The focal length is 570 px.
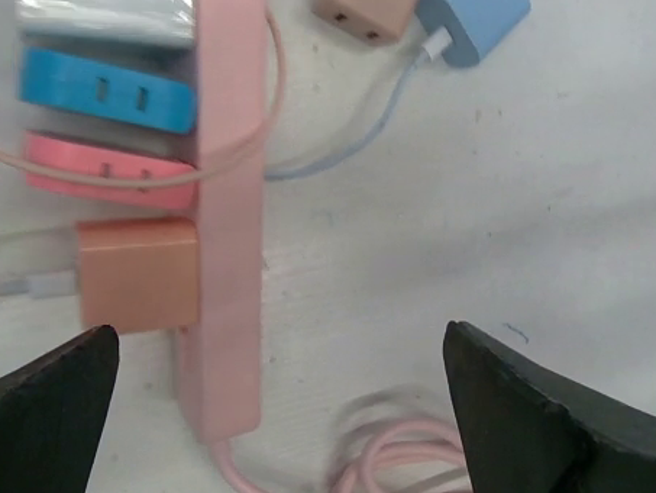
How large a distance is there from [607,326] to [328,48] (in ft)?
0.868

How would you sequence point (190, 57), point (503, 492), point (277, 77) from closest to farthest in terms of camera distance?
point (503, 492)
point (190, 57)
point (277, 77)

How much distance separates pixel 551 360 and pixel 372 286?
0.474 ft

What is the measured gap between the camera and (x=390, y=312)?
1.010 feet

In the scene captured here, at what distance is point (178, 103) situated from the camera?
0.605 ft

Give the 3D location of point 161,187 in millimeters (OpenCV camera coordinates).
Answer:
(-56, -20, 186)

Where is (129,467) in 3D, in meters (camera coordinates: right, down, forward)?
(-0.093, 0.104, 0.263)

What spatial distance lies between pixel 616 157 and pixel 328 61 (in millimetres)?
206

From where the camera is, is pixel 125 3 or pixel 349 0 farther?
pixel 349 0

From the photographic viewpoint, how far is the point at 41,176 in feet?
0.562

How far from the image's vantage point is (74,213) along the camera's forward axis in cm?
23.5

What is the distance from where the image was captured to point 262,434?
0.289m

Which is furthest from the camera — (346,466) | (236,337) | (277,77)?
(346,466)

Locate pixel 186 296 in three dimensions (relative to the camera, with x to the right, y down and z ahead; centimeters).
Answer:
(-5.4, 1.9, 21.2)

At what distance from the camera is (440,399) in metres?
0.333

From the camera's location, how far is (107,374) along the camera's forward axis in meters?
0.138

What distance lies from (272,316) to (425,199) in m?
0.103

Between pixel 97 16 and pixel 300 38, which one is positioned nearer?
pixel 97 16

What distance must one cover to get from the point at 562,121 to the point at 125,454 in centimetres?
29.9

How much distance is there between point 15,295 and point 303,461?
0.166 m

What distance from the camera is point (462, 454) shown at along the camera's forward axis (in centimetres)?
33.3

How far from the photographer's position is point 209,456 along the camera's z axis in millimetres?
278
